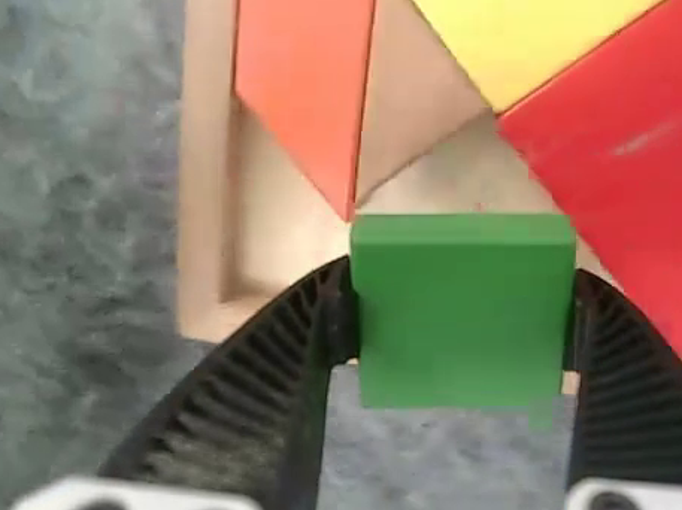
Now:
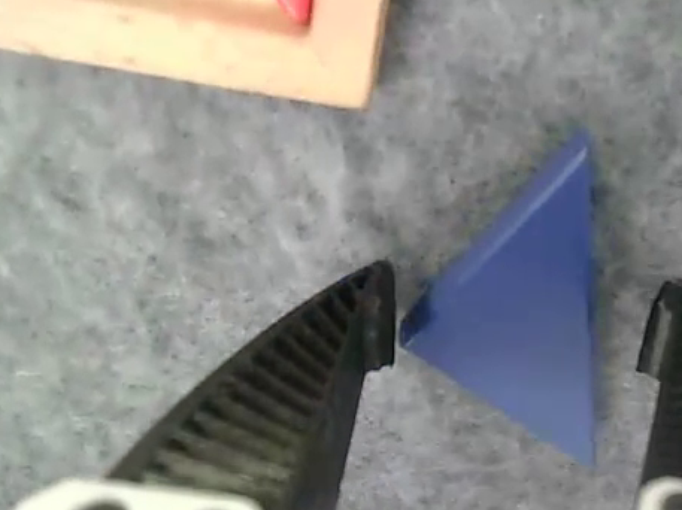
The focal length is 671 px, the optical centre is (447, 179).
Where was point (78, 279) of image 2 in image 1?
[469, 509]
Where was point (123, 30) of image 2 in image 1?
hidden
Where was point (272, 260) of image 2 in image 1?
hidden
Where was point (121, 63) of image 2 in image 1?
hidden
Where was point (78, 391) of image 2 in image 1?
out of view
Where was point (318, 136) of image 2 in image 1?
hidden
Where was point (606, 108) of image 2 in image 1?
out of view
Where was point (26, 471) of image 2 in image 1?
out of view
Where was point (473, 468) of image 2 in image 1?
out of view
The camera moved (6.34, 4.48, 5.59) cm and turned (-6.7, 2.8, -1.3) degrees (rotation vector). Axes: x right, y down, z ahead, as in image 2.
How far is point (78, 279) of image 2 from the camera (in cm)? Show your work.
In image 1: (469, 509)
Lens distortion: small
Corrected for the turn = (469, 509) rotated by (6.7, -2.8, 1.3) degrees = (430, 416)
Shift in x = 430 − 78 = 352 px
Pixels from centre = 430 − 447 = -17 px
Depth = (focal length × move right − pixels from centre × move ahead) ÷ shift = (671 × 6.34 − (-17) × 5.59) ÷ 352 = (4254.14 − (-95.03)) ÷ 352 = 4349.17 ÷ 352 = 12.4 cm
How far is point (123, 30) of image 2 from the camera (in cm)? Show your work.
In image 1: hidden, so can't triangulate
Depth ≈ 9.8 cm
